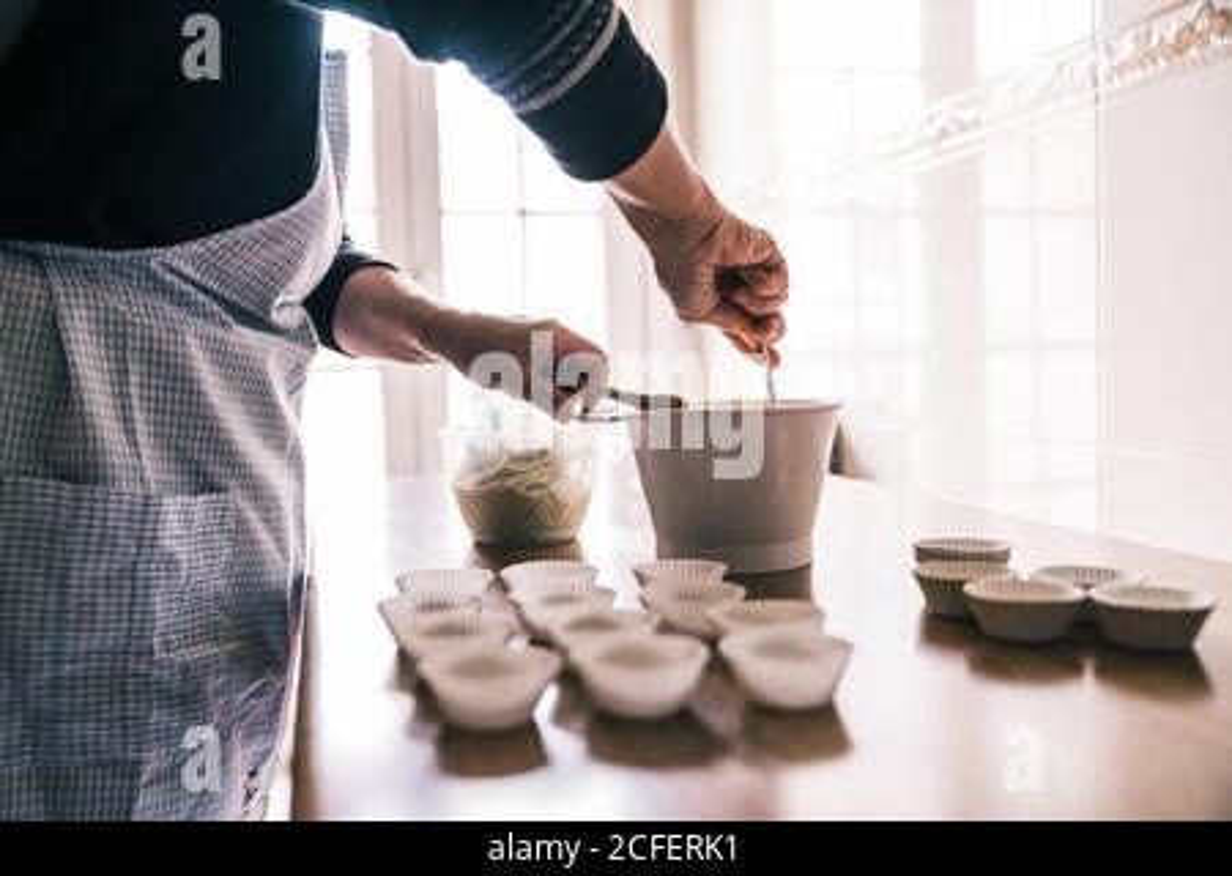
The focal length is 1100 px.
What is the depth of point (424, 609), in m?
0.633
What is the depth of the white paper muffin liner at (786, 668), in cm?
50.3
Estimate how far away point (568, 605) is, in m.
0.646
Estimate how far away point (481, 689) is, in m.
0.486
